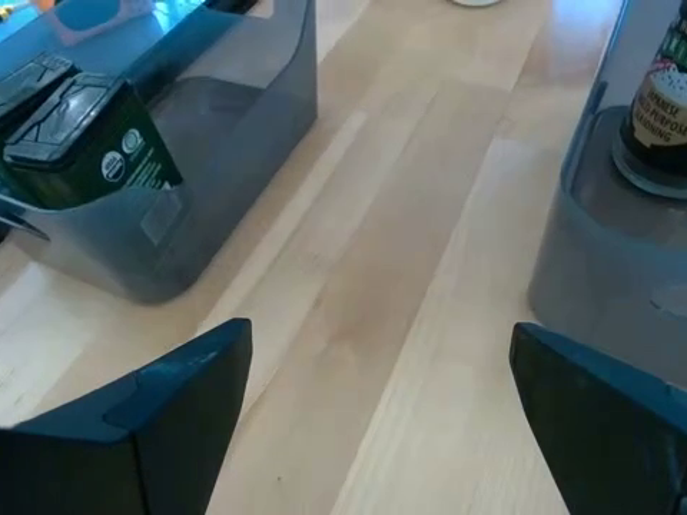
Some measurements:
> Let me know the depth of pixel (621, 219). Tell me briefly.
It's about 23.6 cm away.
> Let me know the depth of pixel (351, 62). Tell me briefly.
It's about 34.1 cm away.
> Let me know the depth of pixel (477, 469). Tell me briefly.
It's about 17.6 cm away.
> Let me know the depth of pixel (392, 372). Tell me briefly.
It's about 20.2 cm away.
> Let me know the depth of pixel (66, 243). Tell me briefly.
It's about 19.0 cm away.
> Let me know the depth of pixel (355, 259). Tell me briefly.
It's about 23.8 cm away.
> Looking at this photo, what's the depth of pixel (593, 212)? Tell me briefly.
About 24.1 cm.
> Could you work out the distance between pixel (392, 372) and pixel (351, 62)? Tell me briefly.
My estimate is 23.9 cm.
